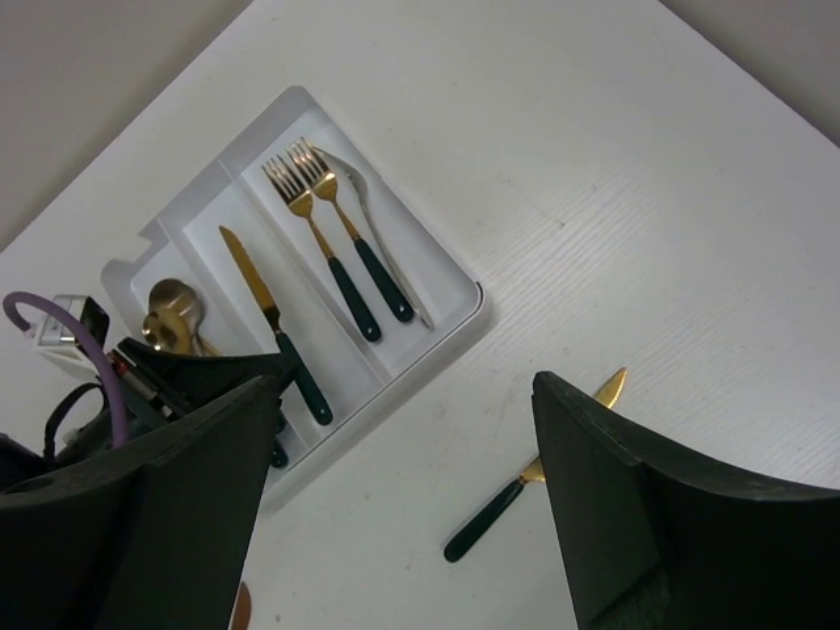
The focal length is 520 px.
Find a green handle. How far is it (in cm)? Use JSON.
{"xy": [369, 328], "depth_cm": 42.5}
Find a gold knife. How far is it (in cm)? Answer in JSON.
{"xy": [310, 393], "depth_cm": 41.8}
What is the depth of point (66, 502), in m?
0.064
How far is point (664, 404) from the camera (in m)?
0.372
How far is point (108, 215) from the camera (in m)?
0.531
